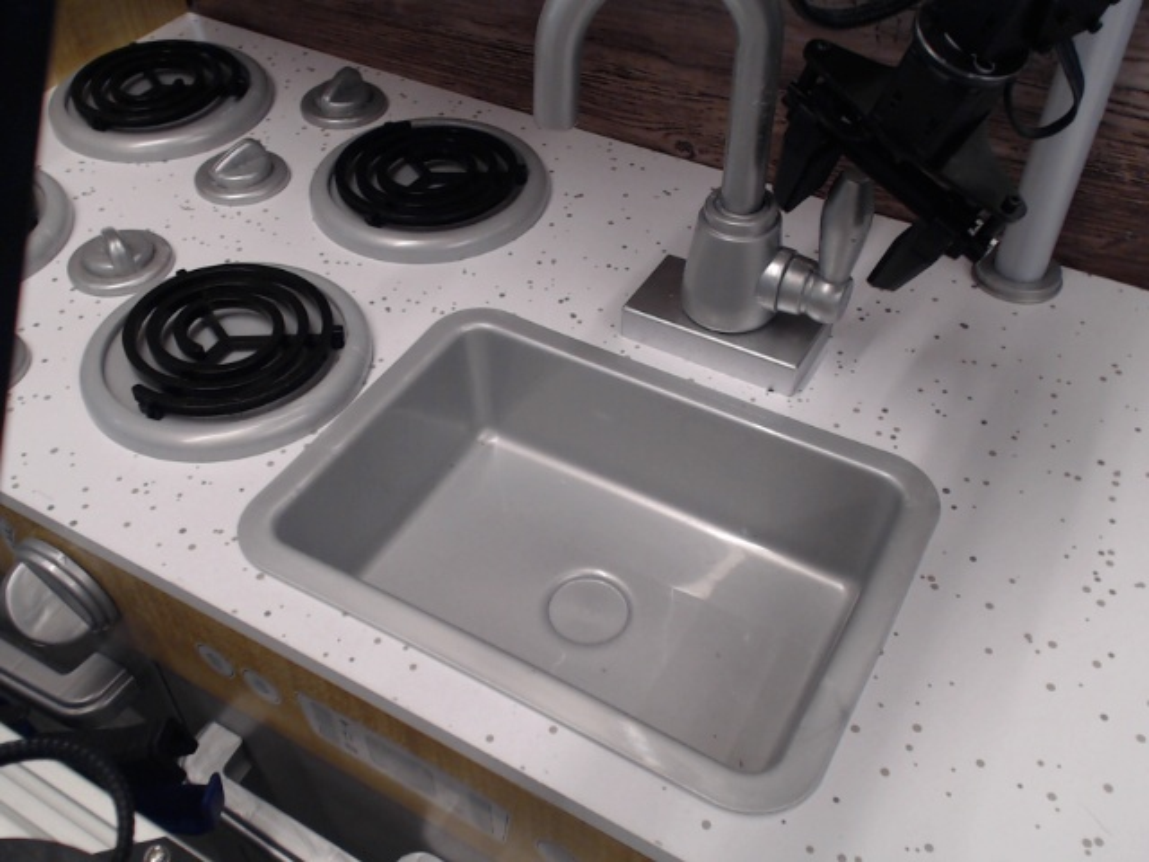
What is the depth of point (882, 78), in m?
0.41
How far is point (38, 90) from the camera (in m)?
0.13
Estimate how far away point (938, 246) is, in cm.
41.2
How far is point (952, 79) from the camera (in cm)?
37.0
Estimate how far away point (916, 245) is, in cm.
41.9
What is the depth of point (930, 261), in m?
0.42
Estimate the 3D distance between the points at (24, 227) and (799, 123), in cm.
34.0
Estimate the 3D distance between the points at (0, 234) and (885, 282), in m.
0.37
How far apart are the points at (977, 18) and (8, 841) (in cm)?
36.3
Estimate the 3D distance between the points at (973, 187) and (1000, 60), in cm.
4.9
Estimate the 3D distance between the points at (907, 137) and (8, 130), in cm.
33.3
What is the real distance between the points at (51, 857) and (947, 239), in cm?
34.8
